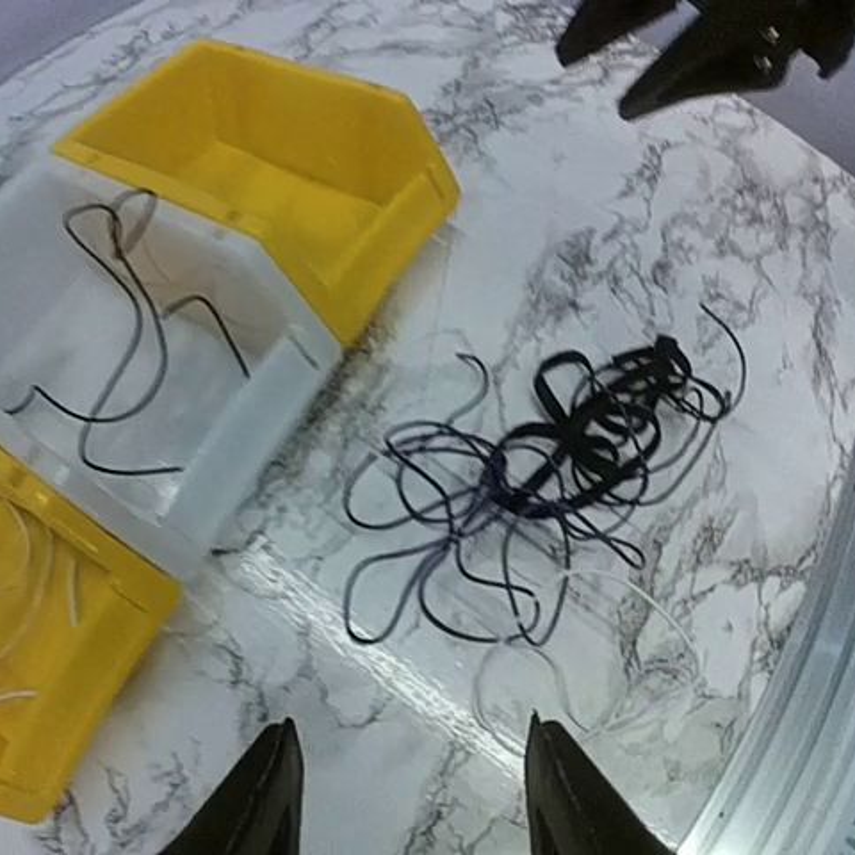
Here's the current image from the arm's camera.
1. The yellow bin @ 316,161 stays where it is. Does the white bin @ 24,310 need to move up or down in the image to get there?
up
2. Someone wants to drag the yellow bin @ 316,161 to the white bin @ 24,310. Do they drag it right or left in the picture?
left
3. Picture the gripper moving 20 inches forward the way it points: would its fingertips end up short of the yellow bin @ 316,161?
no
